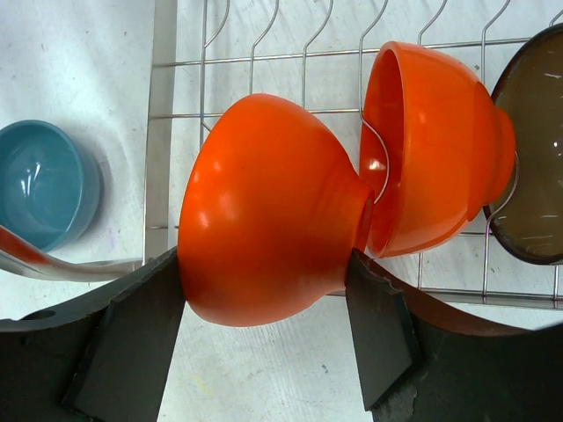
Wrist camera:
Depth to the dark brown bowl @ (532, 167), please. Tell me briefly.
Close to 19.9cm.
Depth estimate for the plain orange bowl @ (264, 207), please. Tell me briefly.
Looks like 12.1cm.
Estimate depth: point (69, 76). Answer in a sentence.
I'd estimate 33.5cm.
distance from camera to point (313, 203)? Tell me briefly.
Depth: 12.9cm.
